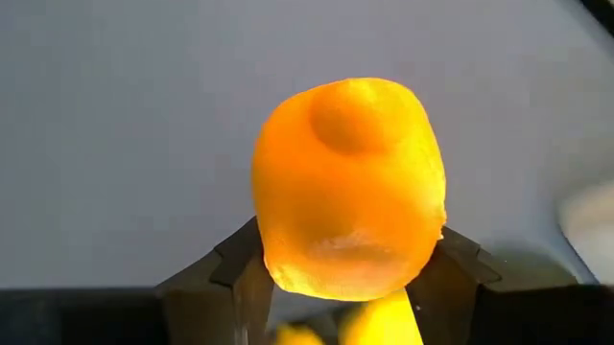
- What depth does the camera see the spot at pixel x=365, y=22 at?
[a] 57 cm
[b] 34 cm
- [b] 34 cm
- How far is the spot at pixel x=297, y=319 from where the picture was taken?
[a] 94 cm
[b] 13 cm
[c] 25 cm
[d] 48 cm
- [c] 25 cm
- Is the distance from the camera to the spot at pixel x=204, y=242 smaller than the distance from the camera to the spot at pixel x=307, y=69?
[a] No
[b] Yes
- [b] Yes
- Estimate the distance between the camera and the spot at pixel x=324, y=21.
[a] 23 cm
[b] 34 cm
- [b] 34 cm
